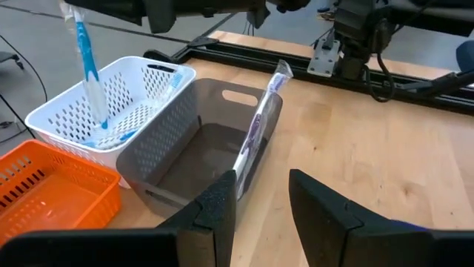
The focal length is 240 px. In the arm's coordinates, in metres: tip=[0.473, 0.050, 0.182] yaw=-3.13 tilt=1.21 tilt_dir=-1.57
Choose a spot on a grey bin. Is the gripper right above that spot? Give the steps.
Grey bin: pixel (183, 151)
Going straight down, the gripper lands: below the picture
Error right in the picture ≈ -0.089 m
Error up in the picture ≈ 0.187 m
Picture right, in the arm's axes = (cos(yaw), sin(yaw)) = (cos(-3.13), sin(-3.13)) = (-1.000, -0.012)
Picture up, in the arm's axes = (-sin(yaw), cos(yaw)) = (0.012, -1.000)
Move = error right × picture right + error up × picture up = -0.089 × (-1.000, -0.012) + 0.187 × (0.012, -1.000) = (0.091, -0.186) m
New position = tip + move = (0.473, 0.050) + (0.091, -0.186) = (0.564, -0.136) m
Length of the move = √(0.091² + (-0.186)²) = 0.207 m
Lined up (within 0.02 m)? 0.207 ≥ 0.02, so no
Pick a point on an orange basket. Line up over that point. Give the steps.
Orange basket: pixel (60, 191)
Going straight down, the gripper lands: below the picture
Error right in the picture ≈ -0.235 m
Error up in the picture ≈ 0.115 m
Picture right, in the arm's axes = (cos(yaw), sin(yaw)) = (cos(-3.13), sin(-3.13)) = (-1.000, -0.012)
Picture up, in the arm's axes = (-sin(yaw), cos(yaw)) = (0.012, -1.000)
Move = error right × picture right + error up × picture up = -0.235 × (-1.000, -0.012) + 0.115 × (0.012, -1.000) = (0.236, -0.112) m
New position = tip + move = (0.473, 0.050) + (0.236, -0.112) = (0.709, -0.062) m
Length of the move = √(0.236² + (-0.112)²) = 0.261 m
Already lined up (within 0.02 m)? 0.261 ≥ 0.02, so no
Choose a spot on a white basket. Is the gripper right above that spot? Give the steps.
White basket: pixel (135, 77)
Going straight down, the gripper lands: below the picture
Error right in the picture ≈ -0.186 m
Error up in the picture ≈ 0.310 m
Picture right, in the arm's axes = (cos(yaw), sin(yaw)) = (cos(-3.13), sin(-3.13)) = (-1.000, -0.012)
Picture up, in the arm's axes = (-sin(yaw), cos(yaw)) = (0.012, -1.000)
Move = error right × picture right + error up × picture up = -0.186 × (-1.000, -0.012) + 0.310 × (0.012, -1.000) = (0.190, -0.308) m
New position = tip + move = (0.473, 0.050) + (0.190, -0.308) = (0.663, -0.258) m
Length of the move = √(0.190² + (-0.308)²) = 0.362 m
Lined up (within 0.02 m)? 0.362 ≥ 0.02, so no
